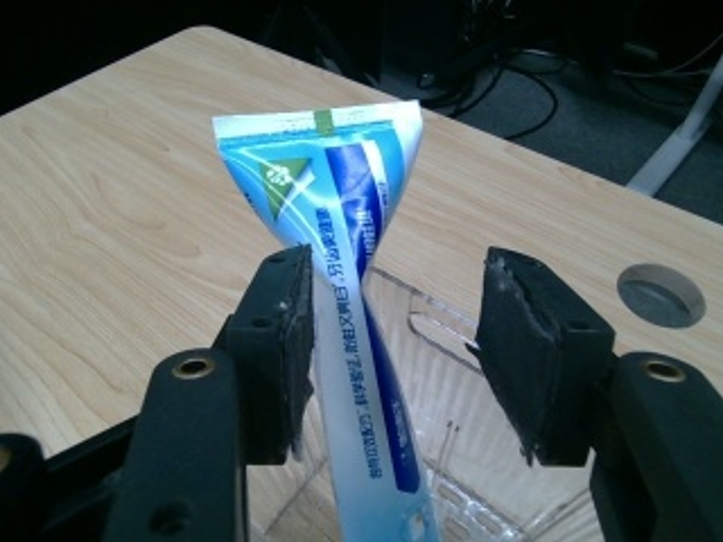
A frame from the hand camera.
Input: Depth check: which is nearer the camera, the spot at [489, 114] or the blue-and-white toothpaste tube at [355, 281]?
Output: Pretty sure it's the blue-and-white toothpaste tube at [355, 281].
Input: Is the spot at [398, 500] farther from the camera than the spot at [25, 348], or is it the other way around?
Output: I think the spot at [25, 348].
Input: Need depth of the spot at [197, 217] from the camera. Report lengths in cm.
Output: 35.9 centimetres, roughly.
